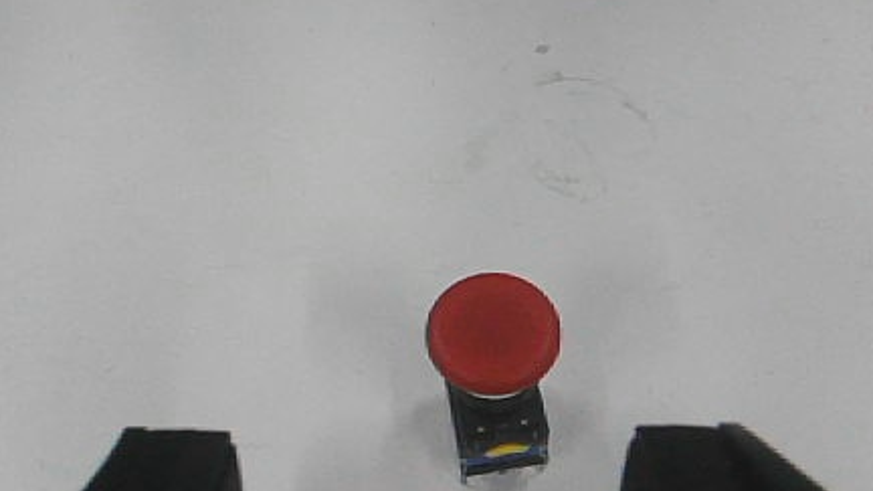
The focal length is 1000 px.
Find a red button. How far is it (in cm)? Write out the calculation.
Position in the image: (496, 326)
Opposite edges: (427, 334), (558, 334)
Size in the image = 558 − 427 = 131 px
Physical size ≈ 3.7 cm
Depth = focal length × physical size / size in the image = 1000 × 3.7 / 131 = 28.2 cm
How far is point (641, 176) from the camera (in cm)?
40.8
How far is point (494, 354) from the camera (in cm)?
27.7
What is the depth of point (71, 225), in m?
0.397
